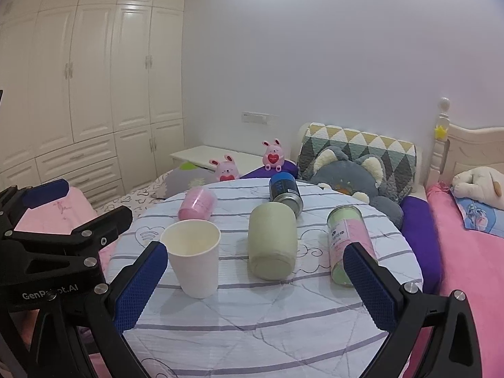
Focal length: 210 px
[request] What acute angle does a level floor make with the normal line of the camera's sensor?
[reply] 25 deg
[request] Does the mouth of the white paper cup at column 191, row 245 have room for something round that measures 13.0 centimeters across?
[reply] no
